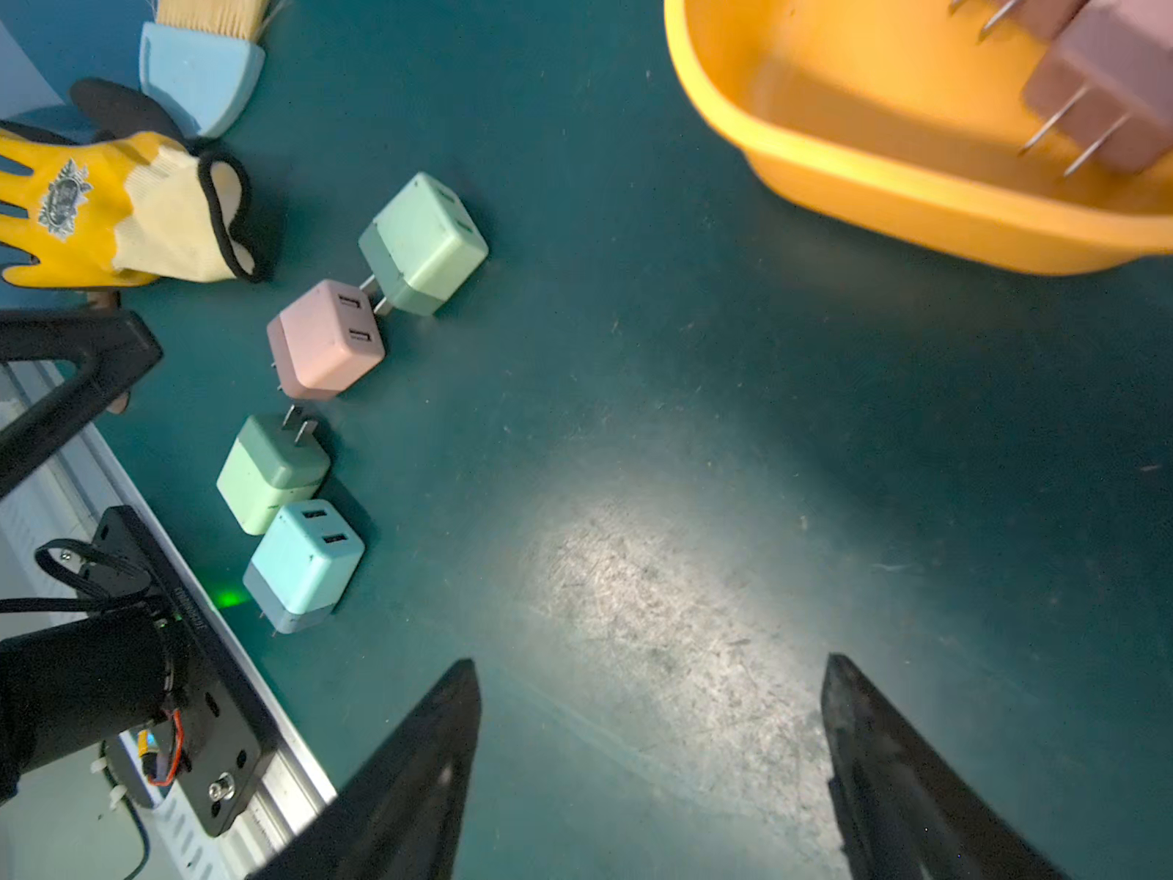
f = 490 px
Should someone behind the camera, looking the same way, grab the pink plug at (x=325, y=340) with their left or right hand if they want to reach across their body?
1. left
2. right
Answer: 2. right
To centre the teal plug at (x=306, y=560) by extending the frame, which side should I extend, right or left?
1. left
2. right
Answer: 1. left
